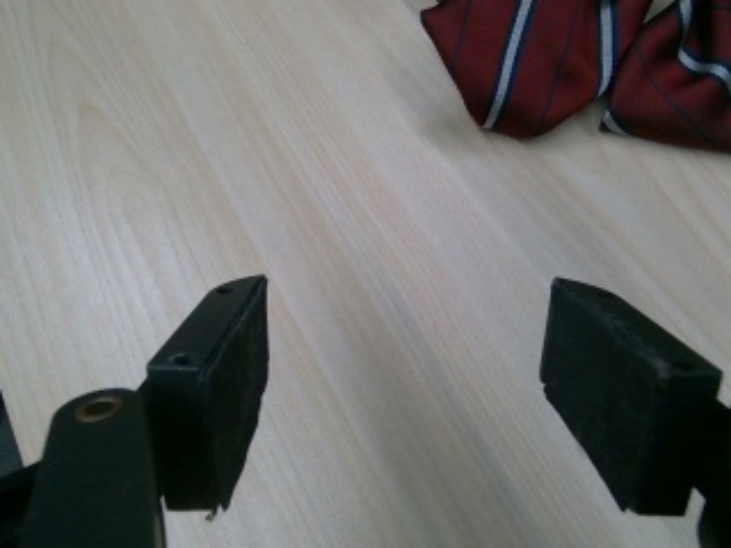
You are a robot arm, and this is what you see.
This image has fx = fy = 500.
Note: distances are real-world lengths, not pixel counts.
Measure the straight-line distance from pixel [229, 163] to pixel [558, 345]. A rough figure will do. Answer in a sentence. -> The distance is about 153 millimetres.
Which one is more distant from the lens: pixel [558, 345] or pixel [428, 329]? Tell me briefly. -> pixel [428, 329]
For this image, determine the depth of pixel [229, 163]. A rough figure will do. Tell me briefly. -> Approximately 203 millimetres.
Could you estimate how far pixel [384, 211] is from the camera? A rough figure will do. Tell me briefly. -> 192 millimetres.
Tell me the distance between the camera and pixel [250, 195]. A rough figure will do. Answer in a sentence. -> Pixel [250, 195] sits about 198 millimetres away.
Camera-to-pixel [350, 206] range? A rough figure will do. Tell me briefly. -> Approximately 194 millimetres.
